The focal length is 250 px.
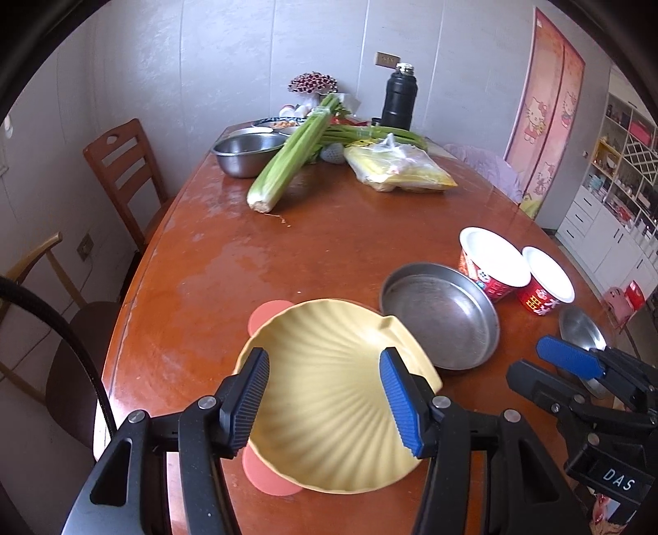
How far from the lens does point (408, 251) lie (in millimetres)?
330

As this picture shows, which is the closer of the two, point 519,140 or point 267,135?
point 267,135

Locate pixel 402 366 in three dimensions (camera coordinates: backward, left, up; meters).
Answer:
(-0.100, -0.032, -0.033)

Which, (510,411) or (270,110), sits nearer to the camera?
(510,411)

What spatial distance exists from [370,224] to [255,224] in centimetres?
16.9

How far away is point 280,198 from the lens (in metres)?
0.400

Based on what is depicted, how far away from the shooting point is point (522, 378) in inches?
3.91

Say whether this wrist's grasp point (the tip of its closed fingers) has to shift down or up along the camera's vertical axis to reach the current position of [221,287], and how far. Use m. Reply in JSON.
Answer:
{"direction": "up", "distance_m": 0.035}

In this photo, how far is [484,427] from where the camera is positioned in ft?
0.206

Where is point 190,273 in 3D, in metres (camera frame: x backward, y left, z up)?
(-0.273, 0.164, 0.017)

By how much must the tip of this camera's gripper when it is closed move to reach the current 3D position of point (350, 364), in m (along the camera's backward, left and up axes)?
(-0.068, -0.020, -0.027)

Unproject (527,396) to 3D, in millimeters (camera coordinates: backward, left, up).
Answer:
(-94, -108, -58)

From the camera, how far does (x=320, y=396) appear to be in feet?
0.586

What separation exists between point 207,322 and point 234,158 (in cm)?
32.5

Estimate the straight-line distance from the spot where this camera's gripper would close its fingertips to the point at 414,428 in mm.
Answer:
69

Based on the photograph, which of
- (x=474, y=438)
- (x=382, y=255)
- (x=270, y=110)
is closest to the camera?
(x=474, y=438)

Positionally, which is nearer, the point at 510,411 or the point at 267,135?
the point at 510,411

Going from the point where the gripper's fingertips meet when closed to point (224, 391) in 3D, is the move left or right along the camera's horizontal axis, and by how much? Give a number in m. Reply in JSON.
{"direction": "left", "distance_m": 0.038}

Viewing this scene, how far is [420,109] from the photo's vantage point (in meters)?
0.991

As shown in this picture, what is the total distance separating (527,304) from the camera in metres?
0.269

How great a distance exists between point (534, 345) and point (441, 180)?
363mm

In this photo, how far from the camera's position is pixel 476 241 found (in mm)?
297

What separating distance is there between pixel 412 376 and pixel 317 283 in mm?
194

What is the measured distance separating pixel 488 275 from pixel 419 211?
214 millimetres

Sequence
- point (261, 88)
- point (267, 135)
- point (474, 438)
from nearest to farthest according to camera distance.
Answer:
point (474, 438) → point (267, 135) → point (261, 88)

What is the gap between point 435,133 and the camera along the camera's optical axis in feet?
3.621

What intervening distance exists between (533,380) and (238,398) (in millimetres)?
140
